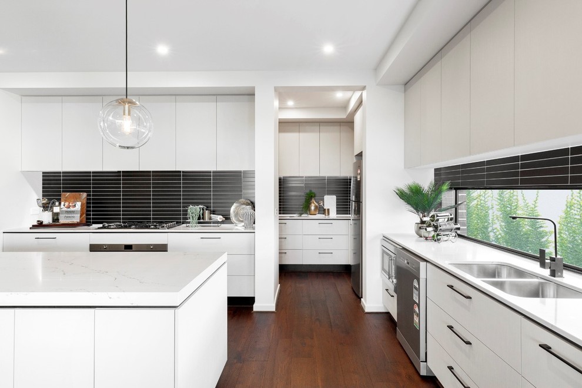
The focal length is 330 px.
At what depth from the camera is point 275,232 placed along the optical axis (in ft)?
12.2

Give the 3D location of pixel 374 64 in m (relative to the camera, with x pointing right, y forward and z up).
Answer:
(0.84, 3.30, 1.30)

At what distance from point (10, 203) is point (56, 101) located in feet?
4.14

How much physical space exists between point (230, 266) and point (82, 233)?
64.1 inches

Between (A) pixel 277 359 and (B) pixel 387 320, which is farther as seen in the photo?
(B) pixel 387 320

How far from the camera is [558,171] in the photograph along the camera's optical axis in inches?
77.8

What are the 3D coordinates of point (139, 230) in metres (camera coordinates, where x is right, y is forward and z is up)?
(-1.65, 3.57, -0.40)

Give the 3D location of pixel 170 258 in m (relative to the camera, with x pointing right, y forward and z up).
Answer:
(-0.77, 2.08, -0.41)

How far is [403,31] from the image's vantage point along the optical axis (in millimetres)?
2516

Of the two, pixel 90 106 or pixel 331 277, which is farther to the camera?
pixel 331 277

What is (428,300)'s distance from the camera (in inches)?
87.2

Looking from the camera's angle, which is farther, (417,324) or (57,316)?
(417,324)

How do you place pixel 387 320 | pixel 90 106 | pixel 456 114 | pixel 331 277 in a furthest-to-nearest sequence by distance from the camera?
pixel 331 277, pixel 90 106, pixel 387 320, pixel 456 114

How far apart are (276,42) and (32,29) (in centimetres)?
193

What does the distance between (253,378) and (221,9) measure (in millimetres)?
2567

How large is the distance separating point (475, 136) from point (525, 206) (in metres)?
0.76

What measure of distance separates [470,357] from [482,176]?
1628mm

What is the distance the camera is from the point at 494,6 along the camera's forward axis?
186 cm

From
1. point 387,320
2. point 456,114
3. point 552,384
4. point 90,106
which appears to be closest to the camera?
point 552,384

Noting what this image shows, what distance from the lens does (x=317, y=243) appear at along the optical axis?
16.8 ft

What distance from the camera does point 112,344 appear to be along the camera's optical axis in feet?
4.52

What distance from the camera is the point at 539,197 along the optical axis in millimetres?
2227

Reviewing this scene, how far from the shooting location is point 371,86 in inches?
135
